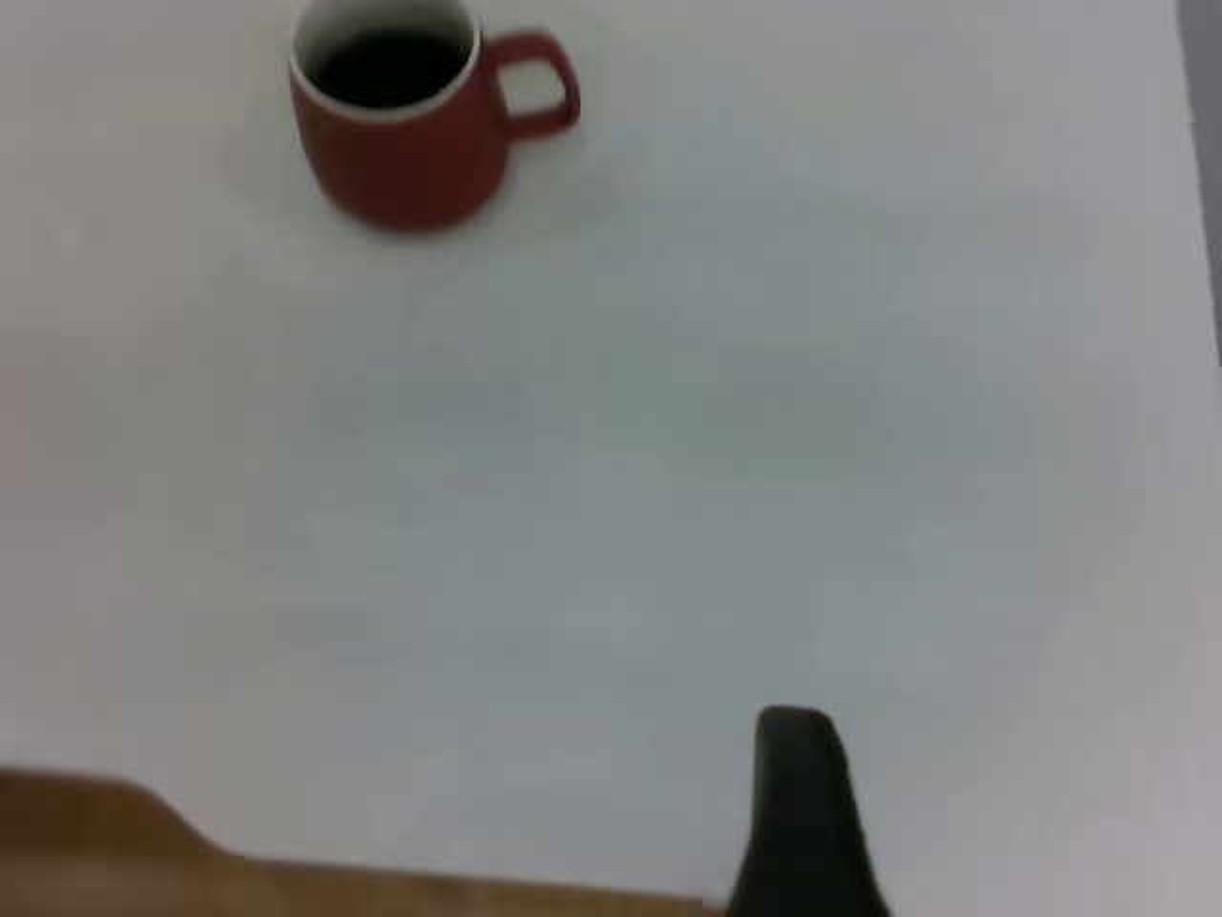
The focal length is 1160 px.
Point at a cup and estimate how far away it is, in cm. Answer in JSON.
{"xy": [401, 151], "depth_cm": 50.2}
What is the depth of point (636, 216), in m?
0.572
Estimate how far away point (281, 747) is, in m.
0.477
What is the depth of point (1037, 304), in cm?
55.8
